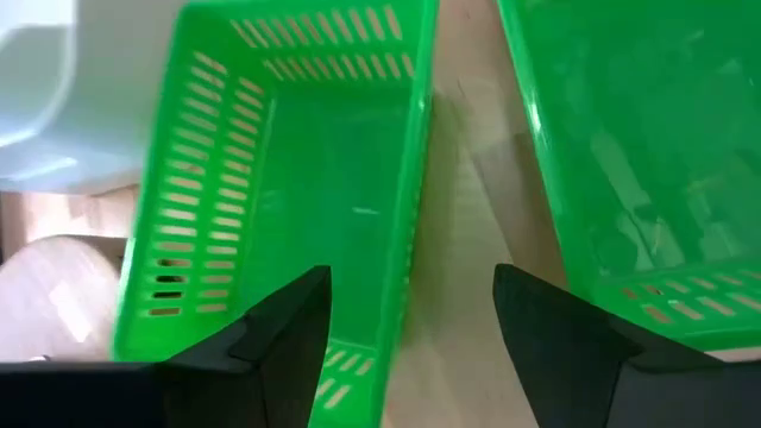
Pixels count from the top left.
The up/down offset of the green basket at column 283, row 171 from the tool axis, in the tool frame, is 0.9 centimetres up.
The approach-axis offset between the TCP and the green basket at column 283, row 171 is 10.1 centimetres.
